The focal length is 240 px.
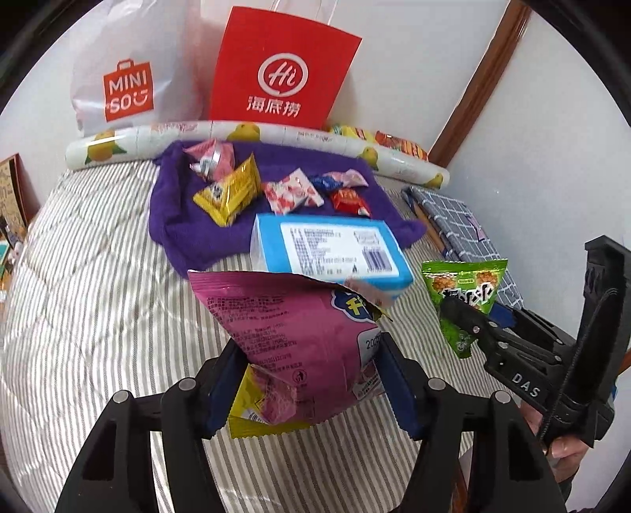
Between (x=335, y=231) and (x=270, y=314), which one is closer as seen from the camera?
(x=270, y=314)

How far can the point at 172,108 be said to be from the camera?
0.902 feet

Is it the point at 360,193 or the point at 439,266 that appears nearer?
the point at 439,266

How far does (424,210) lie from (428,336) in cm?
26.6

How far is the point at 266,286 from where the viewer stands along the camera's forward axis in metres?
0.10

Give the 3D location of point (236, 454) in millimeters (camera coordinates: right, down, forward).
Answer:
(-59, 142, 146)

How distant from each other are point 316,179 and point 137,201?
26.8 centimetres

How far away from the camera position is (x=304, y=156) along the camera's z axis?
394 millimetres

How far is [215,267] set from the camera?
0.793ft

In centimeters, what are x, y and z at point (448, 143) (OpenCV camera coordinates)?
(45.0, -43.2, 61.6)

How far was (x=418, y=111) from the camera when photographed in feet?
1.78

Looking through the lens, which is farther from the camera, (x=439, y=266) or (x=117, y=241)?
(x=117, y=241)

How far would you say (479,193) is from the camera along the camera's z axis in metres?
0.59

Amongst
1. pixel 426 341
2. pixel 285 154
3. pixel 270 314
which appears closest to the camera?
pixel 270 314

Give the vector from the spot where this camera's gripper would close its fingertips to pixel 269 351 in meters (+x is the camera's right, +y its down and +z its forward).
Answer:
(-0.017, -0.003, -0.035)

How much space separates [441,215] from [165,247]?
1.499ft

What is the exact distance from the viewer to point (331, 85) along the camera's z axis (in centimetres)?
33.9

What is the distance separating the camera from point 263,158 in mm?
368

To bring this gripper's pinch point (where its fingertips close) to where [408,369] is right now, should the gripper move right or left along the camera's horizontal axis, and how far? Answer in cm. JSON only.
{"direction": "right", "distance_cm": 3.8}

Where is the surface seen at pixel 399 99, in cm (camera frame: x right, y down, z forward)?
(23.9, -47.6, 49.9)

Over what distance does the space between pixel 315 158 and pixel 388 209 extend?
0.16 metres

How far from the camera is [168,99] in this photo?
0.26 metres

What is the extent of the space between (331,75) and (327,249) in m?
0.35

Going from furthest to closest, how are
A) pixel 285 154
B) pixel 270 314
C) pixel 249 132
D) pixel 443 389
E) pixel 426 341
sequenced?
pixel 285 154 → pixel 249 132 → pixel 426 341 → pixel 270 314 → pixel 443 389

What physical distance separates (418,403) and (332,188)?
333 mm

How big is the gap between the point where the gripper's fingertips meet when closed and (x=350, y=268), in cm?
10.3

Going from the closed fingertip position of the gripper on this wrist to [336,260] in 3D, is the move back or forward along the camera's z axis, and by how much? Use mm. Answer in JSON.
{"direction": "forward", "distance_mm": 87}
